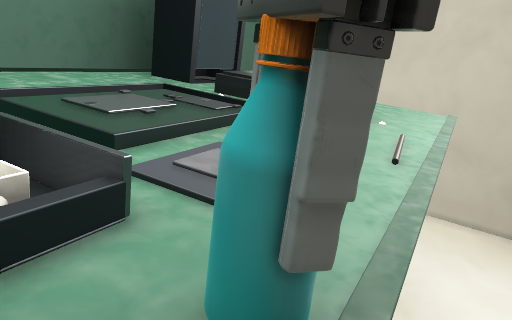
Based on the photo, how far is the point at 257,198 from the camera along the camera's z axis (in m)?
0.175

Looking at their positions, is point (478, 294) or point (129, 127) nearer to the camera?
point (129, 127)

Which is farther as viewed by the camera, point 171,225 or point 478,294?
point 478,294

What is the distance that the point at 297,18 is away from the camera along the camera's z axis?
159mm

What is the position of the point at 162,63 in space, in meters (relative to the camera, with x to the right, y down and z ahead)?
(-0.339, -0.350, 1.406)

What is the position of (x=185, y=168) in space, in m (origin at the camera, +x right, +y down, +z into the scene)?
(-0.086, 0.010, 0.472)

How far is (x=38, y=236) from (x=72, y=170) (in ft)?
0.333

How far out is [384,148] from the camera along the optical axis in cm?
76.7

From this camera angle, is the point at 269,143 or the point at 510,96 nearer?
the point at 269,143

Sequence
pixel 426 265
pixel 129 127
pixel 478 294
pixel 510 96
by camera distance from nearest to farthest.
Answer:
pixel 129 127 → pixel 478 294 → pixel 426 265 → pixel 510 96

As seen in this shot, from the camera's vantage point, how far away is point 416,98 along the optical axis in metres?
2.589

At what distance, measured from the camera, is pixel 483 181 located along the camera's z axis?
98.21 inches

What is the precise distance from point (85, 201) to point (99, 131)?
0.841 feet

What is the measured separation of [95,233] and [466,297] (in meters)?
1.920

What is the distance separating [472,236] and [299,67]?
2707mm

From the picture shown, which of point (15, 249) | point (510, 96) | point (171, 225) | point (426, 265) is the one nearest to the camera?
point (15, 249)

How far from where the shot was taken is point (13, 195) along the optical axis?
30.0 cm

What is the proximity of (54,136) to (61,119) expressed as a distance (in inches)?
8.90

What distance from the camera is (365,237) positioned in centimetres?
37.5

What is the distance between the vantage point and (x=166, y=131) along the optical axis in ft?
2.004

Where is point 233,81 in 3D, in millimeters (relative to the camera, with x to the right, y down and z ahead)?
(-69, -241, 1187)

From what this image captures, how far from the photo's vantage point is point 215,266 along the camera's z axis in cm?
19.7

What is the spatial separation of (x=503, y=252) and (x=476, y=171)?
51.9 cm
